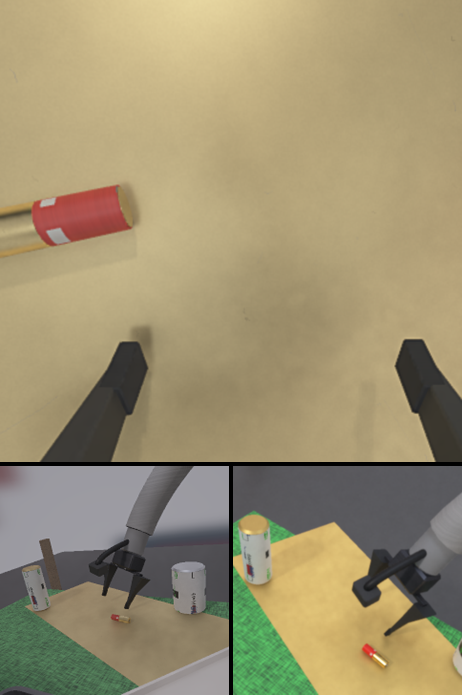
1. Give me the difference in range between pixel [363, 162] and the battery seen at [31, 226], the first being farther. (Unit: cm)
approx. 2.2 cm
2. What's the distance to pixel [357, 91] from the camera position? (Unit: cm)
approx. 12.0 cm
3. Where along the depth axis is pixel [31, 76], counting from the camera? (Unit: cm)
approx. 11.1 cm
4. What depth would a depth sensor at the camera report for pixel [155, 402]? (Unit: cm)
approx. 12.1 cm
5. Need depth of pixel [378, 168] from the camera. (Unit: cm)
approx. 12.2 cm
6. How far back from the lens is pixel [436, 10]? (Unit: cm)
approx. 12.0 cm
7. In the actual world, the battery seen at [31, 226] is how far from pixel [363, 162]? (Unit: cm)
approx. 11.1 cm
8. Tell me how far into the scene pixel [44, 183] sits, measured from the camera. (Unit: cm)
approx. 11.3 cm
